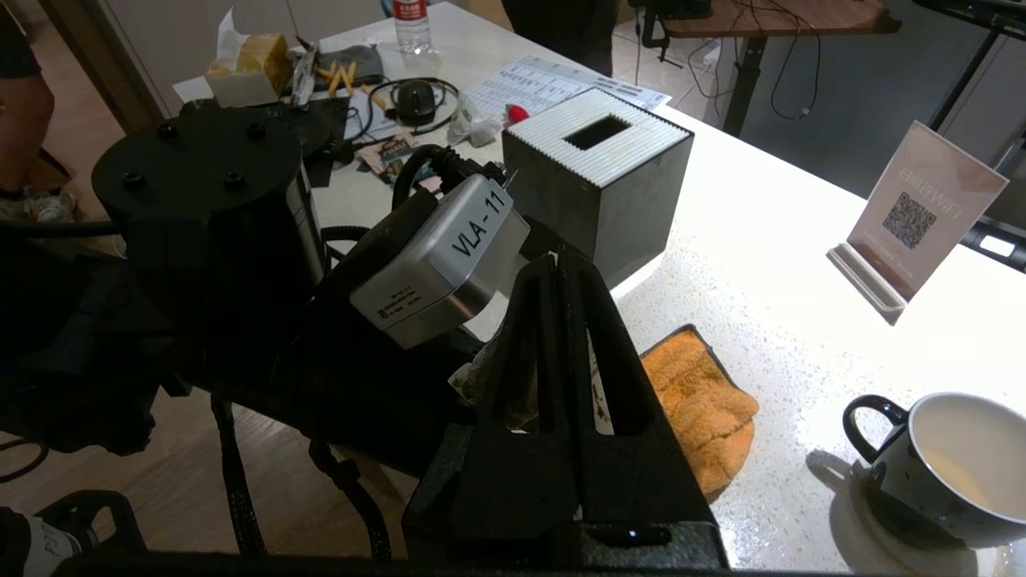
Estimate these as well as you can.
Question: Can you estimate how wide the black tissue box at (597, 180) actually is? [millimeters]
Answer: 189 millimeters.

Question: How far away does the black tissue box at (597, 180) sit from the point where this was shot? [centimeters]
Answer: 45.1 centimeters.

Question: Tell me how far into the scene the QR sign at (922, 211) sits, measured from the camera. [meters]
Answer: 0.490 meters.

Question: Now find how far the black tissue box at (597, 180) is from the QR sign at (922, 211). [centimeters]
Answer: 32.8 centimeters.

